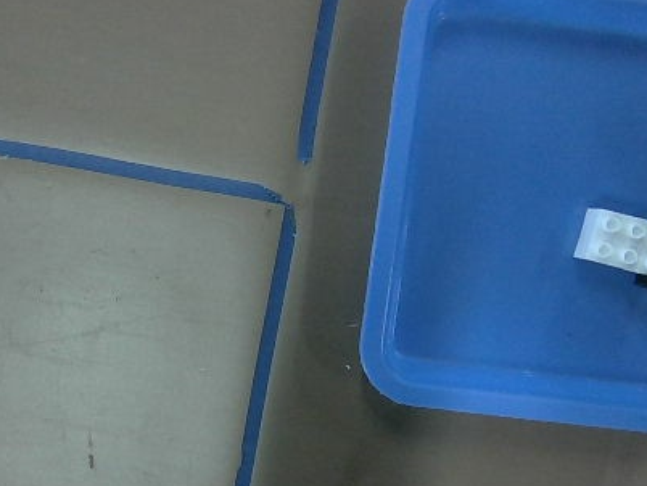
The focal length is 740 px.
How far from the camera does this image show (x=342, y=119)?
478mm

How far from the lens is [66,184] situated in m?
0.468

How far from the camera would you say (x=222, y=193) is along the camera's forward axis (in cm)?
47.6

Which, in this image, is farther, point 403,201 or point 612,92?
point 612,92

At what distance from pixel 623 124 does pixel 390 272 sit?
0.177 meters

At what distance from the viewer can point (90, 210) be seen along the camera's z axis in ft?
1.542

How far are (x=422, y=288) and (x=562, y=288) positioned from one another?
0.297 feet

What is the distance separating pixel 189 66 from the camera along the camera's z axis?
0.469 meters

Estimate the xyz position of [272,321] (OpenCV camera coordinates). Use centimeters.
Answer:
(-3.3, 5.1, 48.4)

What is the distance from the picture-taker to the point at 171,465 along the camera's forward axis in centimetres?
48.5

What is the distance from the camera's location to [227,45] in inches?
18.49

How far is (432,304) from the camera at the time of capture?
1.607 ft

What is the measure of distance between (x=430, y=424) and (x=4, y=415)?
0.284 metres

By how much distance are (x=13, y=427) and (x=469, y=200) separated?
13.16 inches

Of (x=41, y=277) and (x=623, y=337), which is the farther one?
(x=623, y=337)

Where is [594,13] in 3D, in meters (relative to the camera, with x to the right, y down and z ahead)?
(0.161, -0.137, 0.471)

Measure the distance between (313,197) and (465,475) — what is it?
8.36 inches

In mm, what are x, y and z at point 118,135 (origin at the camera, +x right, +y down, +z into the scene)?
(-130, -68, 468)

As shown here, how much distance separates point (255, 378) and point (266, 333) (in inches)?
1.23

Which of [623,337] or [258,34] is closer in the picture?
[258,34]

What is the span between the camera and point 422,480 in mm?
498
